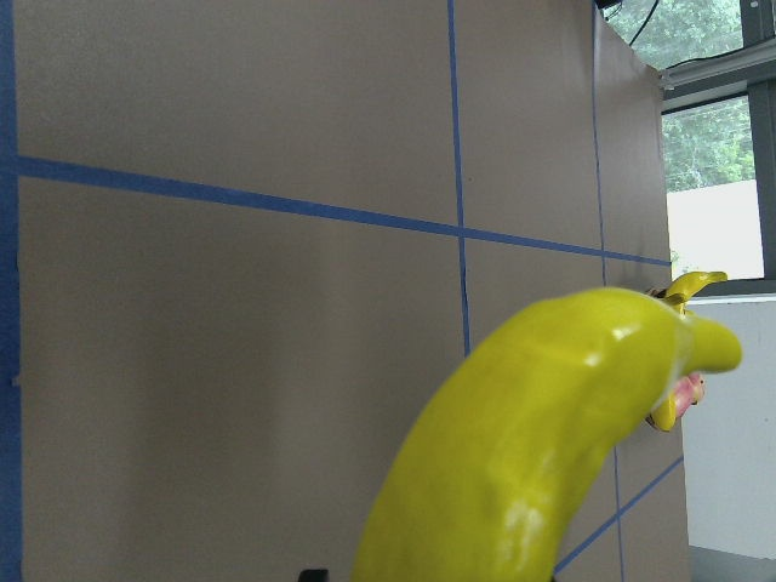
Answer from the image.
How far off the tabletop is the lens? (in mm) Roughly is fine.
308 mm.

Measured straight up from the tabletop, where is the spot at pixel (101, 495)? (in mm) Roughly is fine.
0 mm.

